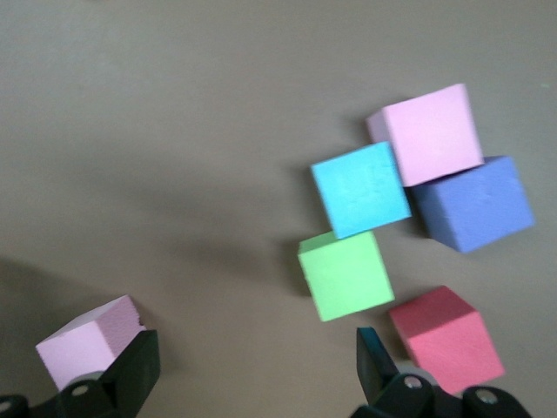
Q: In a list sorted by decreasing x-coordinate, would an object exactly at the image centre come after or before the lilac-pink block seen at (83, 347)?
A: before
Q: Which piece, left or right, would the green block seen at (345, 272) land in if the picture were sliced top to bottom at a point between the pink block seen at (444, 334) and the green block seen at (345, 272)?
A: left
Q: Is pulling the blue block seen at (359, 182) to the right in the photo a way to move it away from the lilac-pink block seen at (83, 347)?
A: yes
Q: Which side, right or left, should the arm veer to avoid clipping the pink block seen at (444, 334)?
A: left
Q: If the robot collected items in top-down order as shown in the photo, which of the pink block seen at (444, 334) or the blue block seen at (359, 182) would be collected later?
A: the pink block
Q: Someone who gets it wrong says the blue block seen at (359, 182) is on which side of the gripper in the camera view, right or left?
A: left
